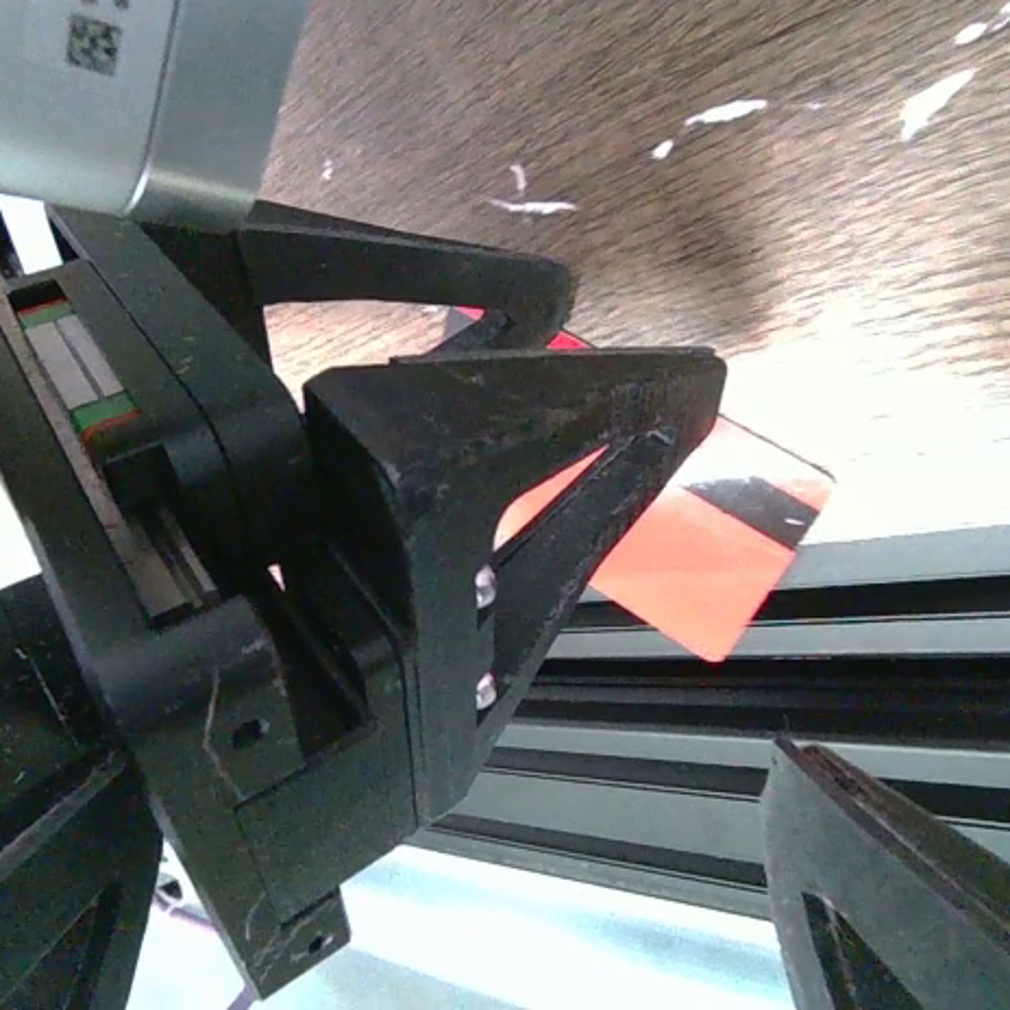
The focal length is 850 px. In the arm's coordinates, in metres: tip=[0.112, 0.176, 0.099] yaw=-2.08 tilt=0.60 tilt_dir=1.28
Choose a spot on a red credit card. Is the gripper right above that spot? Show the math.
Red credit card: pixel (695, 569)
Spot straight below the gripper: (741, 452)
Gap right in the image ≈ -0.005 m
Gap up in the image ≈ -0.030 m
Image right, in the arm's axes = (cos(yaw), sin(yaw)) = (cos(-2.08), sin(-2.08)) = (-0.487, -0.873)
Image up, in the arm's axes = (-sin(yaw), cos(yaw)) = (0.873, -0.487)
Move = gap right × image right + gap up × image up = -0.005 × (-0.487, -0.873) + (-0.030) × (0.873, -0.487) = (-0.024, 0.019) m
Target = tip + move = (0.112, 0.176) + (-0.024, 0.019) = (0.088, 0.195) m
Distance to move = √((-0.024)² + 0.019²) = 0.031 m
Lined up (within 0.02 m)? 0.031 ≥ 0.02, so no
